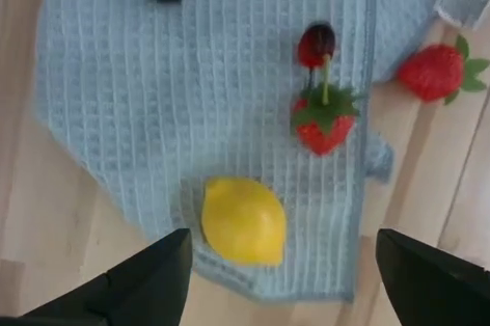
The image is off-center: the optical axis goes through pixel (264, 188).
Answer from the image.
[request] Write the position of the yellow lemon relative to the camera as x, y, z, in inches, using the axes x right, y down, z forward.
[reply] -0.3, 0.7, 6.6
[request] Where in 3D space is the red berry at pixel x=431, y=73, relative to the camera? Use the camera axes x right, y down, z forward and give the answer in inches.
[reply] 3.6, -2.4, 7.2
